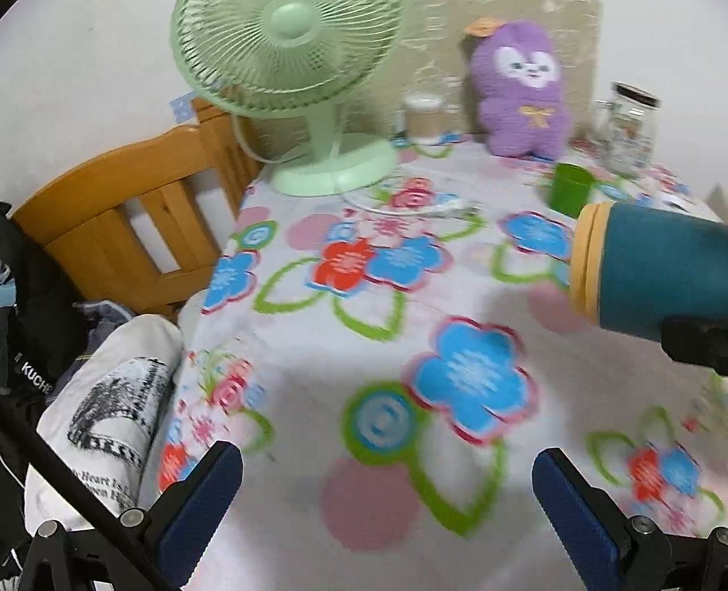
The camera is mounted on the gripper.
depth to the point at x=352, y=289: 0.288 metres
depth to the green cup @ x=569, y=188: 0.308 metres
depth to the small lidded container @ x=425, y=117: 0.458 metres
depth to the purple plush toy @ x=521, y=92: 0.377 metres
